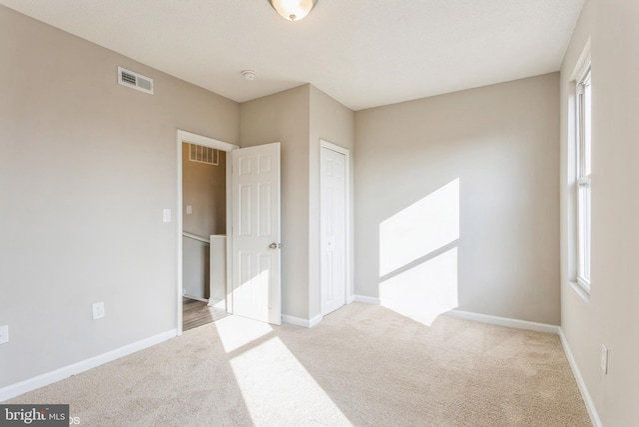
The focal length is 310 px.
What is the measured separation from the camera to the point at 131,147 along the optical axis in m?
2.77

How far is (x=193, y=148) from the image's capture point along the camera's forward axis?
15.4ft

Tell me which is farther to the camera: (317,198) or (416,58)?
(317,198)

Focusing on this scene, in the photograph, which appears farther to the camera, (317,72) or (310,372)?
(317,72)

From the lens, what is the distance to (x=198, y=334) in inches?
124

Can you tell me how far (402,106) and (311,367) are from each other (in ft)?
10.4

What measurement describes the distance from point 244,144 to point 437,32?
2419 mm

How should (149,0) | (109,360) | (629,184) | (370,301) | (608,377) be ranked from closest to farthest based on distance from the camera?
(629,184) < (608,377) < (149,0) < (109,360) < (370,301)

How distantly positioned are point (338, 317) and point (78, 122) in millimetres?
3092

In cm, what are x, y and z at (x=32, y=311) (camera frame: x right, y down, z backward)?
(-201, 69, -219)

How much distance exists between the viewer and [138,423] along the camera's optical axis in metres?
1.82

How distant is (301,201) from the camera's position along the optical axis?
11.2 feet

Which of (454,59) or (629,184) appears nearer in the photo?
(629,184)

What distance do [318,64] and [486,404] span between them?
9.77 ft

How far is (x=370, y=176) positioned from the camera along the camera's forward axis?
4188 millimetres

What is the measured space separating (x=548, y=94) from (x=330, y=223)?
2.61 meters

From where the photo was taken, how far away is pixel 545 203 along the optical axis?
123 inches

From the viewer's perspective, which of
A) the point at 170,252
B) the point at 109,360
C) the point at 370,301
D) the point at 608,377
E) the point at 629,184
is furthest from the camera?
the point at 370,301

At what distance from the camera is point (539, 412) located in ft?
6.23

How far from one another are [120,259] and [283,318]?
1.73 metres

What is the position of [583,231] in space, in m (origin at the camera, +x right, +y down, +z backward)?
(2.08, 0.14, -2.46)

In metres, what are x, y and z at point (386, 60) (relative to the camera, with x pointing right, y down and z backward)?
(0.61, -1.39, -2.85)

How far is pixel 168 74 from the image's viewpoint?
121 inches
